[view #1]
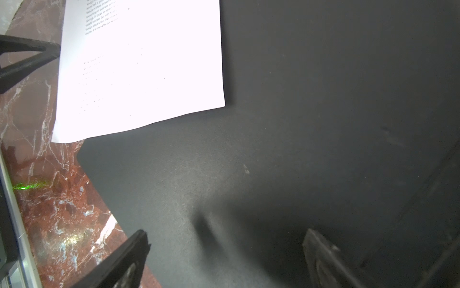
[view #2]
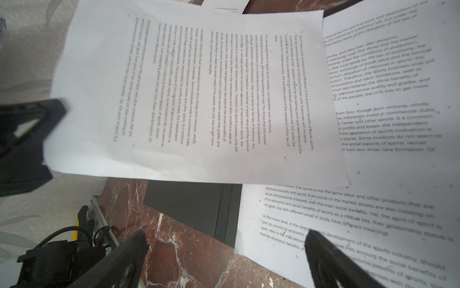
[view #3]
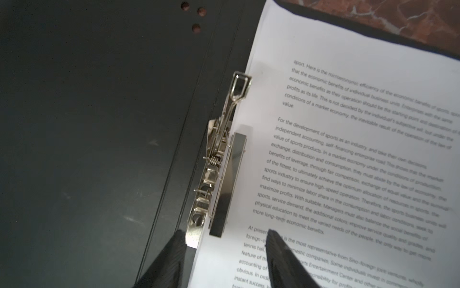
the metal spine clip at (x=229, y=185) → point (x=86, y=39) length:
17.1 centimetres
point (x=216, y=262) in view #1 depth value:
11.0 centimetres
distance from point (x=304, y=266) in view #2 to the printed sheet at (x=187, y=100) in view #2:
20.4 centimetres
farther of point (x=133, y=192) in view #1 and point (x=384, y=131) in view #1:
point (x=133, y=192) in view #1
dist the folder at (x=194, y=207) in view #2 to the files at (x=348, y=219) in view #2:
21.7 centimetres
